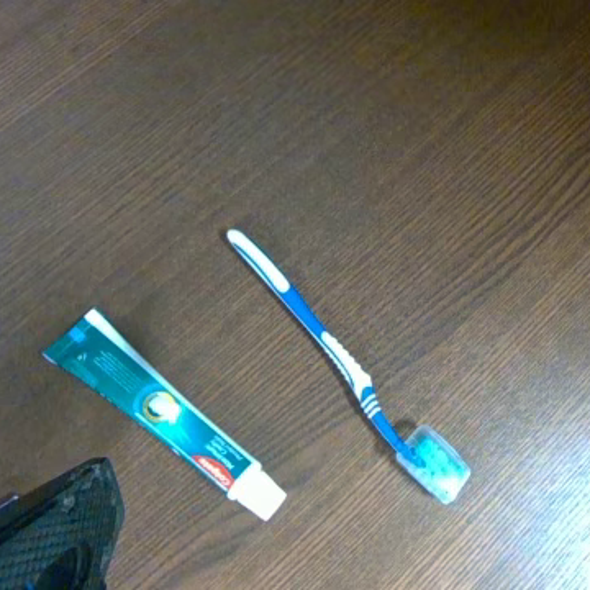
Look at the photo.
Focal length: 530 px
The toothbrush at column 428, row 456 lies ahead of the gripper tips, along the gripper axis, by 6 inches.
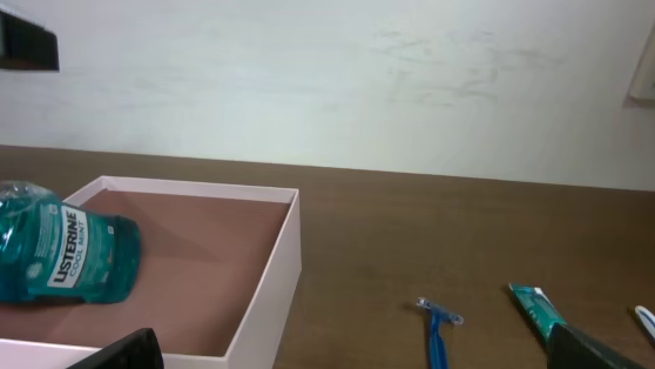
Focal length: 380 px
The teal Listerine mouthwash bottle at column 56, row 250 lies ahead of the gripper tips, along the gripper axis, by 6 inches.
